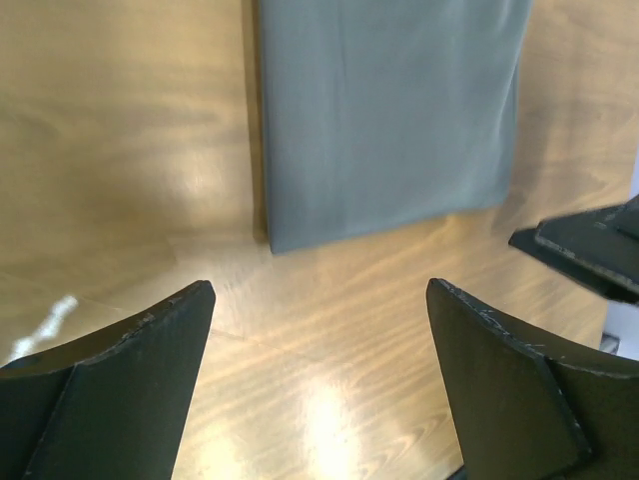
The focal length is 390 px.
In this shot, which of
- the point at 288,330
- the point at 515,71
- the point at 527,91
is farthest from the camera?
the point at 527,91

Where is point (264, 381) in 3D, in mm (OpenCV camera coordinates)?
(-30, 75, 203)

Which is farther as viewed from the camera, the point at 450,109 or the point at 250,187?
the point at 450,109

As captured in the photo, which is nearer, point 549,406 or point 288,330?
point 549,406

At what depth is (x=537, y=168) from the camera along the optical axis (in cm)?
33.5

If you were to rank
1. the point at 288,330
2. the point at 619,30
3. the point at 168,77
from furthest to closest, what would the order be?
the point at 619,30
the point at 288,330
the point at 168,77

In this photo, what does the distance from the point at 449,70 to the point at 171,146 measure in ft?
0.505

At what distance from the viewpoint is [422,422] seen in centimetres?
30.3

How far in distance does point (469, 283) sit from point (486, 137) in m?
0.116

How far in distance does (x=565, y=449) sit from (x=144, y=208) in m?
0.149

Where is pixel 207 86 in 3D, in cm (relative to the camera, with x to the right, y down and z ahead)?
(-4.7, -6.1, 15.8)

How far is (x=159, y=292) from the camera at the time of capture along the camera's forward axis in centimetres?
16.2

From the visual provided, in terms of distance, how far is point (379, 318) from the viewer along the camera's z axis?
0.248 m

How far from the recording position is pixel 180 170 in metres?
0.158

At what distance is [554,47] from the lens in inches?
12.37

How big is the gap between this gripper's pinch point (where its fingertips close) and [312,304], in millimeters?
66

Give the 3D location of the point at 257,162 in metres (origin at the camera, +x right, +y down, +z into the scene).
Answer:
(-0.029, -0.034, 0.177)

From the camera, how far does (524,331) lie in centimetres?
9.2

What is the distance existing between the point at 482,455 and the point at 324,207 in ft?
0.409

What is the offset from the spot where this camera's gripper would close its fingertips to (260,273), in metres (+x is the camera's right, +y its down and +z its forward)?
(-0.028, 0.000, 0.040)

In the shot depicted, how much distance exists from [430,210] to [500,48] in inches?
4.12

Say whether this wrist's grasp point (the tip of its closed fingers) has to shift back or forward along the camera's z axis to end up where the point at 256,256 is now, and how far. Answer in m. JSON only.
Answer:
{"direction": "forward", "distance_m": 0.037}

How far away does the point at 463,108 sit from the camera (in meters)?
0.228

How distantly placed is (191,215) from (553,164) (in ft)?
1.084

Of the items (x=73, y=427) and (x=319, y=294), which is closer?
(x=73, y=427)

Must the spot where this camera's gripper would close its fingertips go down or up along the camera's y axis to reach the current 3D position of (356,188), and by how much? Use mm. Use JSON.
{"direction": "up", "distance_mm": 43}

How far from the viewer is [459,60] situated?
0.216 meters
